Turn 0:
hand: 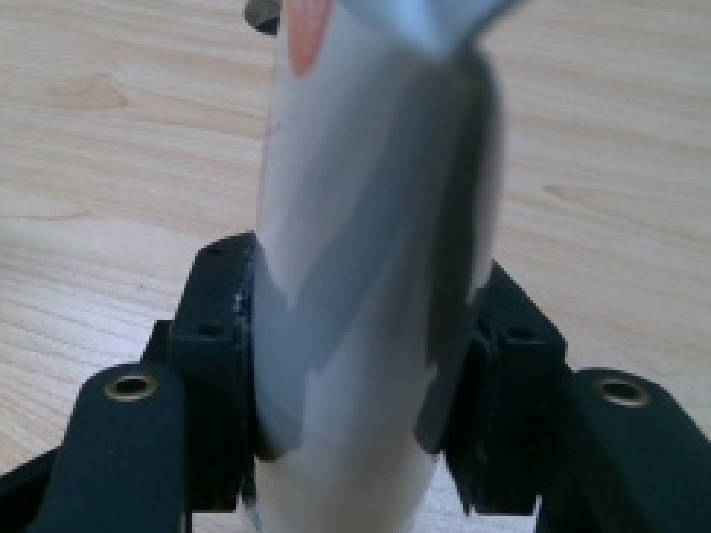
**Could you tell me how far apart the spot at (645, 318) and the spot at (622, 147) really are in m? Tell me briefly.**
About 0.079 m.

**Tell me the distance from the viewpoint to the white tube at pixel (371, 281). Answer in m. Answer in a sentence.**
The camera is 0.068 m from the white tube at pixel (371, 281).

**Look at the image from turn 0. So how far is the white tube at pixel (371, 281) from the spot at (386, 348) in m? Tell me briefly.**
Looks like 0.009 m.

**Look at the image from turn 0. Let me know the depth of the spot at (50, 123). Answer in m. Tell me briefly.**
Around 0.253 m.

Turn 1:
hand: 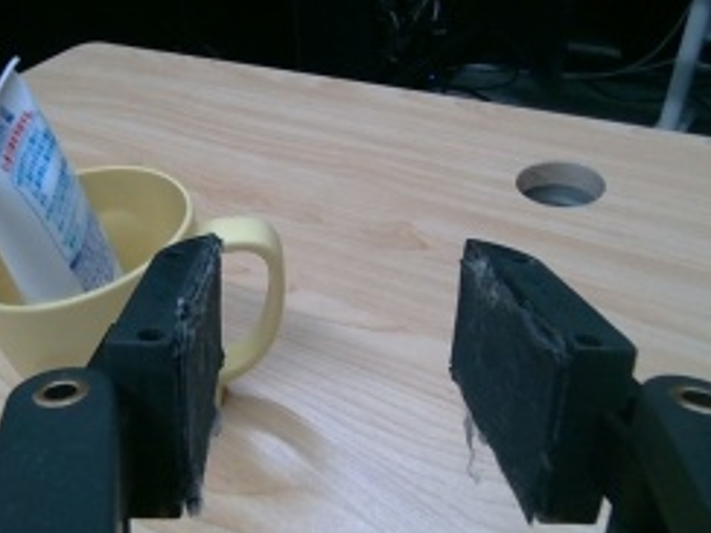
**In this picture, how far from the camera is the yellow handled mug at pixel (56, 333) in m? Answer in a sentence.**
The yellow handled mug at pixel (56, 333) sits about 0.195 m away.

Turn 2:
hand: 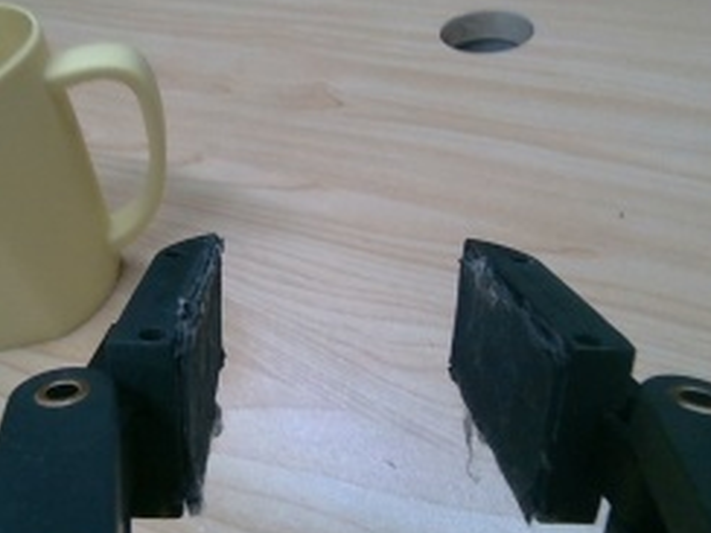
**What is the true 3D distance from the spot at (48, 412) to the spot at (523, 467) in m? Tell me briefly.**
Approximately 0.059 m.

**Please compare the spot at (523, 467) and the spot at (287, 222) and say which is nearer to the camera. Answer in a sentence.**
The spot at (523, 467) is closer.

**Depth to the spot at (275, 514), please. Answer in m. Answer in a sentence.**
It's 0.179 m away.

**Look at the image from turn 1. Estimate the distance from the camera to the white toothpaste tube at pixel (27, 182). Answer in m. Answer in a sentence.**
That's 0.175 m.

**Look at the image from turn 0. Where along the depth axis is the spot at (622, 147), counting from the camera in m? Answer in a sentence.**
It's 0.250 m away.

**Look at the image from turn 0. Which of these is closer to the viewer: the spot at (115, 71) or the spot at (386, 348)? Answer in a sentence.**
The spot at (386, 348) sits closer.

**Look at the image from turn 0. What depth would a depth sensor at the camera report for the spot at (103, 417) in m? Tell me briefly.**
Estimated at 0.064 m.

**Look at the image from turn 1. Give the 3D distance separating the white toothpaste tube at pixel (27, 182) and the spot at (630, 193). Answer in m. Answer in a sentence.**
I'd say 0.326 m.

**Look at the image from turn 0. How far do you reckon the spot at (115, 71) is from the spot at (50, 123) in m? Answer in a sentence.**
They're about 0.041 m apart.

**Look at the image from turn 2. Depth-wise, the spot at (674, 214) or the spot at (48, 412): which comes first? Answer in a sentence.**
The spot at (48, 412) sits closer.

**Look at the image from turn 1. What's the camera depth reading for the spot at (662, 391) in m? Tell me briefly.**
About 0.073 m from the camera.

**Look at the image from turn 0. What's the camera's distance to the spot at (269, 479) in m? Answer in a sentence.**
The camera is 0.085 m from the spot at (269, 479).

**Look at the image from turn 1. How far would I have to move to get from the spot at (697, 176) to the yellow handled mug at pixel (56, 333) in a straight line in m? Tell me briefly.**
About 0.359 m apart.

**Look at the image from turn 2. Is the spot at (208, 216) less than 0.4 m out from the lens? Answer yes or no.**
yes

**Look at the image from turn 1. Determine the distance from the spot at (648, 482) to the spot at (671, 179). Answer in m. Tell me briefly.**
Somewhere around 0.363 m.

